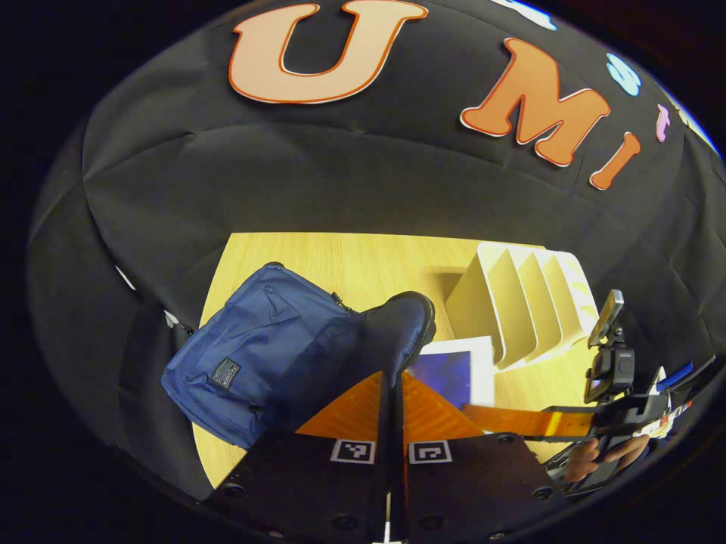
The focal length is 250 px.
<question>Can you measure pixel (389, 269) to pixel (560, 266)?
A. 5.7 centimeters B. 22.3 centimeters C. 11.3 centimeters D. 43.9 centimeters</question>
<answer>D</answer>
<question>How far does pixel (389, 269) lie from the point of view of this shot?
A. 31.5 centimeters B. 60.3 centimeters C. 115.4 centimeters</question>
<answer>B</answer>
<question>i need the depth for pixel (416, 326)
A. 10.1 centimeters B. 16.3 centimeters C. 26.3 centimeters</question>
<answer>B</answer>
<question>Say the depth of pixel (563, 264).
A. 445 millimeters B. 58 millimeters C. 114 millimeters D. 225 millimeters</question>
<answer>A</answer>
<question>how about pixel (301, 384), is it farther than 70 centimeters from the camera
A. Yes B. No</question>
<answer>B</answer>
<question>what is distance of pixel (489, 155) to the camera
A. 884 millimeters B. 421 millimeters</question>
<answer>B</answer>
